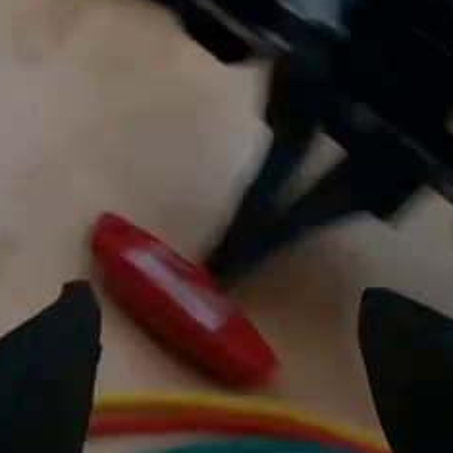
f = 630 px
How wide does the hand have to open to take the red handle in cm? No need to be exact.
3 centimeters.

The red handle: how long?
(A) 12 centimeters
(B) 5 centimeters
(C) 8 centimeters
(C) 8 centimeters

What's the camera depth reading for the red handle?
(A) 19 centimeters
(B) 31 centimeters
(A) 19 centimeters

